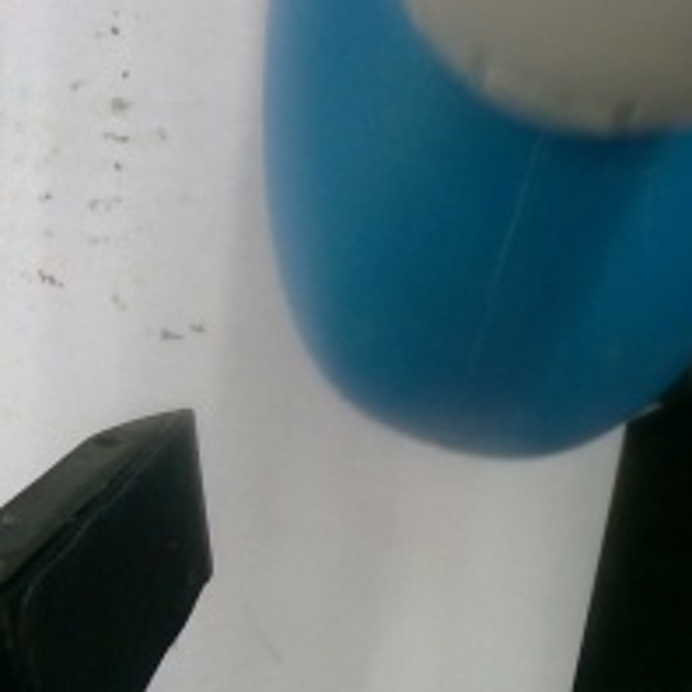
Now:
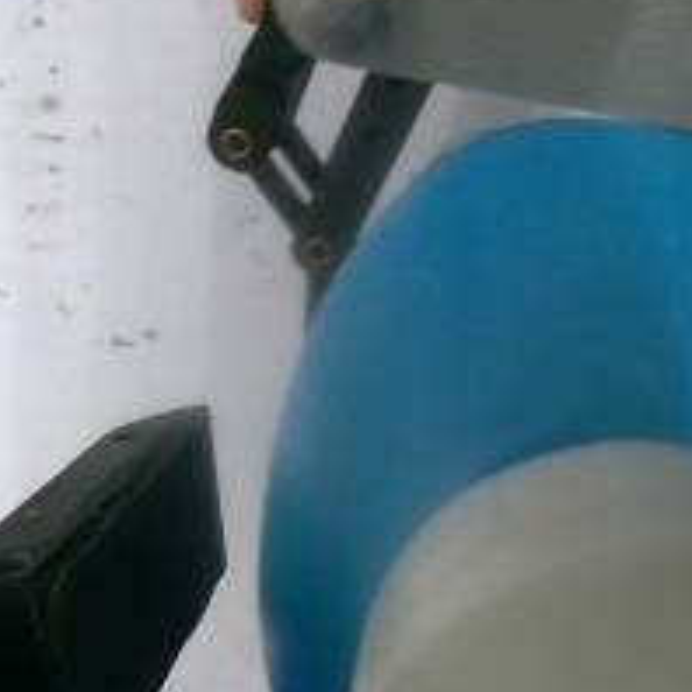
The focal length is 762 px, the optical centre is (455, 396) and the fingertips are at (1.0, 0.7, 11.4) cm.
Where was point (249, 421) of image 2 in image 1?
[287, 413]
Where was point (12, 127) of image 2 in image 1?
[82, 127]
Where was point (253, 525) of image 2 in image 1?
[285, 519]
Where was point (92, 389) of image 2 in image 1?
[140, 380]
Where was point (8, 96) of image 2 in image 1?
[81, 97]
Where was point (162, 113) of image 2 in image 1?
[224, 117]
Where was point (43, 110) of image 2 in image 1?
[112, 111]
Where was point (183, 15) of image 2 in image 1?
[249, 28]
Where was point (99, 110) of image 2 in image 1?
[165, 112]
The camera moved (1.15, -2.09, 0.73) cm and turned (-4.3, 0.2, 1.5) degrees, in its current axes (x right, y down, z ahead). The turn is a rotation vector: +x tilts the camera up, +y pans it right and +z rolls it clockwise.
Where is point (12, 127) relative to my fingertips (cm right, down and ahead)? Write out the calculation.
Same point in image 1: (82, 127)
Lens distortion: small
Corrected for the turn = (82, 127) rotated by (4.3, -0.2, -1.5) degrees = (60, 71)
Parallax in y = 71 − 127 = -56 px
Pixels from centre = 71 − 396 = -325 px
Depth = (focal length × move down − pixels from centre × move ahead) ÷ parallax = (762 × (-2.09) − (-325) × 0.73) ÷ (-56) = (-1592.58 − (-237.25)) ÷ (-56) = -1355.33 ÷ (-56) = 24.2 cm
Right of the camera ≈ -14.3 cm
Down from the camera ≈ -8.6 cm
Offset = (right, down, depth) − fingertips = (-14.3, -8.6, 24.2) − (1.0, 0.7, 11.4) = (-15.3, -9.3, 12.8) cm
Between the fingers? no
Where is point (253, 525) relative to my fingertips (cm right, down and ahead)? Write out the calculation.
Same point in image 1: (285, 519)
Lens distortion: small
Corrected for the turn = (285, 519) rotated by (4.3, -0.2, -1.5) degrees = (286, 465)
Parallax in y = 465 − 525 = -60 px
Pixels from centre = 465 − 396 = 69 px
Depth = (focal length × move down − pixels from centre × move ahead) ÷ parallax = (762 × (-2.09) − 69 × 0.73) ÷ (-60) = (-1592.58 − 50.37) ÷ (-60) = -1642.95 ÷ (-60) = 27.4 cm
Right of the camera = (x − centre x) × depth ÷ focal length = (253 − 455) × 27.4 ÷ 762 = -7.3 cm
Down from the camera = (y − centre y) × depth ÷ focal length = (525 − 396) × 27.4 ÷ 762 = 4.6 cm
Offset = (right, down, depth) − fingertips = (-7.3, 4.6, 27.4) − (1.0, 0.7, 11.4) = (-8.3, 3.9, 16.0) cm
Between the fingers? no
